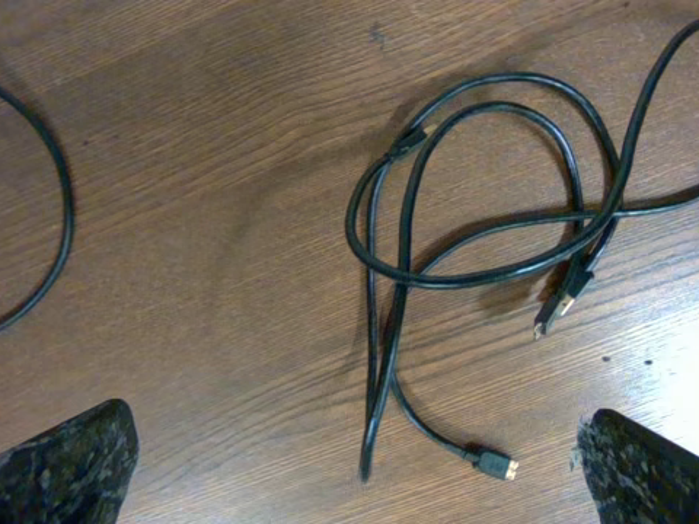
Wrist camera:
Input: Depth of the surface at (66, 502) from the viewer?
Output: 7.6 cm, roughly.
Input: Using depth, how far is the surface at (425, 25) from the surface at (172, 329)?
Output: It comes to 25.5 cm.
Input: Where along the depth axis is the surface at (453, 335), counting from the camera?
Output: Its depth is about 30.0 cm.
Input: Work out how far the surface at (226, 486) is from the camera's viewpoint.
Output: It's about 32.0 cm away.
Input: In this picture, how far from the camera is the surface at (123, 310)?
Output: About 32.1 cm from the camera.
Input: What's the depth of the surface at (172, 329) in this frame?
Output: I'd estimate 31.8 cm.
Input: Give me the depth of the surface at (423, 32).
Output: Around 29.3 cm.
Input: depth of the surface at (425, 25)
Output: 29.3 cm or so.
